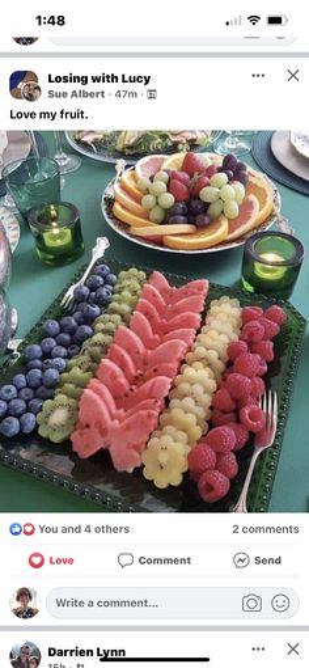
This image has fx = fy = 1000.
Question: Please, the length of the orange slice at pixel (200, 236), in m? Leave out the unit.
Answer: 0.09

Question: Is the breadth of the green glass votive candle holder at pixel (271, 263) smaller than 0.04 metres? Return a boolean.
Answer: false

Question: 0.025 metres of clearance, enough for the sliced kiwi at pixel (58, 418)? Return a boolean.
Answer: false

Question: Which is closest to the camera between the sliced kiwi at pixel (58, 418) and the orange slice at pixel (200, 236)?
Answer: sliced kiwi

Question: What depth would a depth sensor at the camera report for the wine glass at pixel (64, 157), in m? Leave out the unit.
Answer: 1.57

